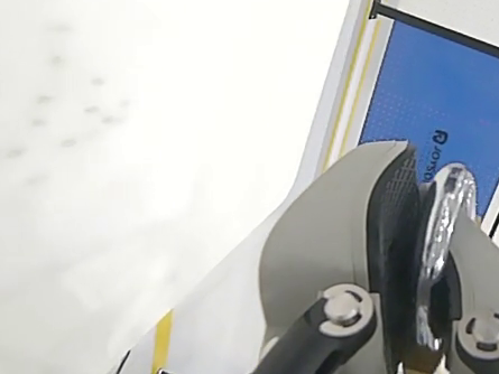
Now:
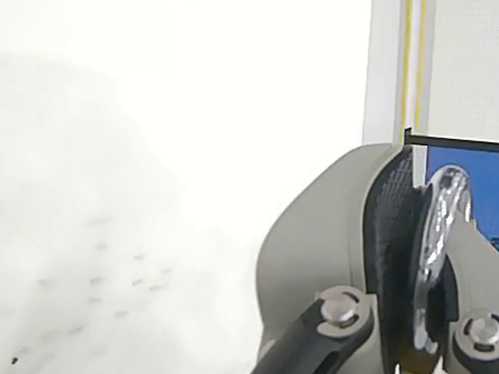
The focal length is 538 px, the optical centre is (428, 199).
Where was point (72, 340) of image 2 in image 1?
[10, 165]
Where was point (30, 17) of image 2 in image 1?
out of view
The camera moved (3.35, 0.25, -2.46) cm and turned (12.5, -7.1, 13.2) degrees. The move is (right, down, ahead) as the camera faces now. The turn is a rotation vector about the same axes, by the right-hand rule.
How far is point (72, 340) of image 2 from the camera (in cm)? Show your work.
In image 1: (10, 165)
Lens distortion: too large to triangulate
Depth ≈ 25.4 cm
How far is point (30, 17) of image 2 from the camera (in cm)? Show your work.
In image 1: out of view, so can't triangulate
Depth ≈ 20.7 cm
